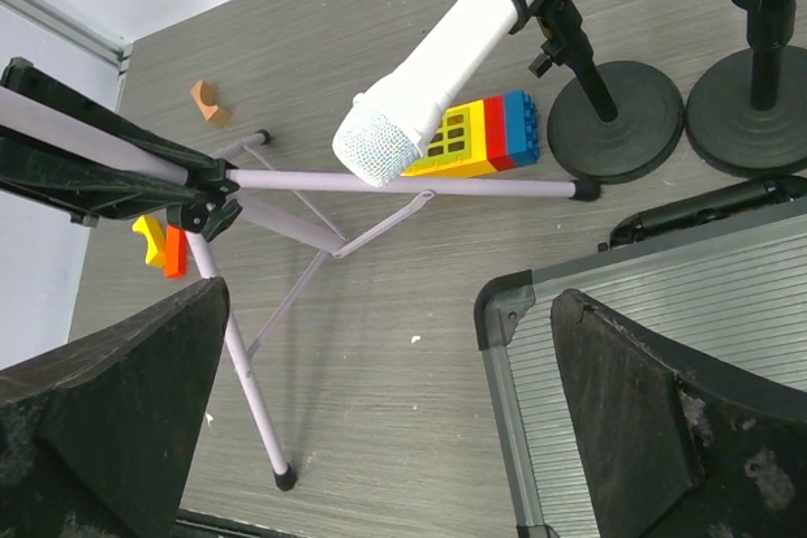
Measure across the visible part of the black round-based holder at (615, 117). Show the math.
Actual size ≈ 9.6 cm
Edges: (549, 146), (619, 62)
Size in the image = √((619 - 549)² + (146 - 62)²) = 109 px
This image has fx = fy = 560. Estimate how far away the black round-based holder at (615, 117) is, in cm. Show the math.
Depth = focal length · actual size / size in the image = 560 · 9.6 / 109 = 49.3 cm
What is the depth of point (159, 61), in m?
0.916
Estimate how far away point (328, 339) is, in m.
0.594
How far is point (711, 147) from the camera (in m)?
0.439
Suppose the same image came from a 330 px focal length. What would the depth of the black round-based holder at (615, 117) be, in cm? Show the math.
Depth = focal length · actual size / size in the image = 330 · 9.6 / 109 = 29.1 cm
